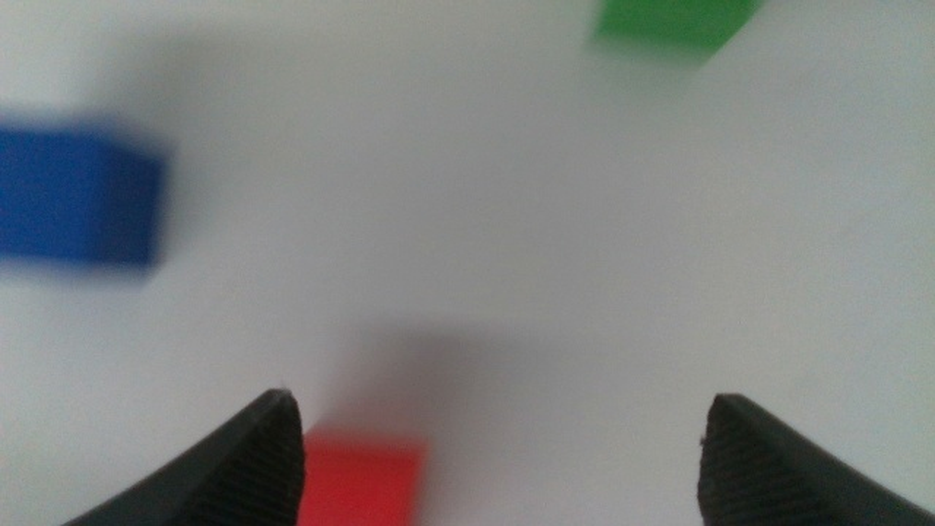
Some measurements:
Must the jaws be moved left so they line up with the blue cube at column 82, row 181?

yep

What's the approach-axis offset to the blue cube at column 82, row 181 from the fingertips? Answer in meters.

0.123 m

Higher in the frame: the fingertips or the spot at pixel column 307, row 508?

the fingertips

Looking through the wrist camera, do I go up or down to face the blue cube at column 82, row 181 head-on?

up

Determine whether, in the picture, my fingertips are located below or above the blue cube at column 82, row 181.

below

